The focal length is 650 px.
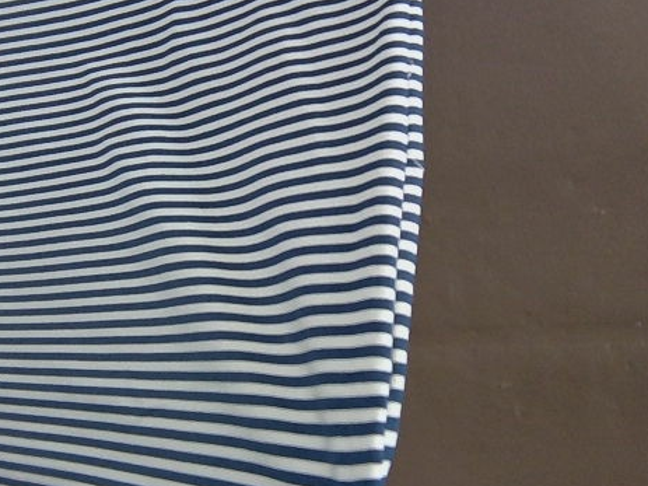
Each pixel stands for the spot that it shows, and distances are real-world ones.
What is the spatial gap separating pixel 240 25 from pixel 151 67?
4.3 cm

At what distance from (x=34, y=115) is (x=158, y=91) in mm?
60

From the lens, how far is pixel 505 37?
0.319 metres

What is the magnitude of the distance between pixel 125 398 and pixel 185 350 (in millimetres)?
26

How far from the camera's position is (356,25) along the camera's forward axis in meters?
0.261

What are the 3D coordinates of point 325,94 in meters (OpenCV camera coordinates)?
(0.001, -0.057, 0.249)

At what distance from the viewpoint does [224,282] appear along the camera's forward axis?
0.767 feet

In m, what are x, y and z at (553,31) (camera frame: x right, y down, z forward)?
(0.111, -0.102, 0.315)

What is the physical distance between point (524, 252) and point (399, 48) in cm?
13.3

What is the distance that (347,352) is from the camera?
0.206m

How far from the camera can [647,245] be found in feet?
1.039

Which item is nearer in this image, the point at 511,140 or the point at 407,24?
the point at 407,24

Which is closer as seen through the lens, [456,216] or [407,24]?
[407,24]

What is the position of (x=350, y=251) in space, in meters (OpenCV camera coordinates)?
(0.009, 0.003, 0.219)

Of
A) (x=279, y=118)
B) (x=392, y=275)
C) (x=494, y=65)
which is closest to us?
(x=392, y=275)

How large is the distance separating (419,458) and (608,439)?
9.5 centimetres

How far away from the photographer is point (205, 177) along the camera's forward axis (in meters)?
0.254

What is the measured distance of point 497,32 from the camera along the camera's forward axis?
12.57 inches

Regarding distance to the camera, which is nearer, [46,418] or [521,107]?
[46,418]

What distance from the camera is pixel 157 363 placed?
0.225 metres

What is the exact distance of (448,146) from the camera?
0.329m

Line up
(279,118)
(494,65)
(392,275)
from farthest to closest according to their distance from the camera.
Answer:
1. (494,65)
2. (279,118)
3. (392,275)
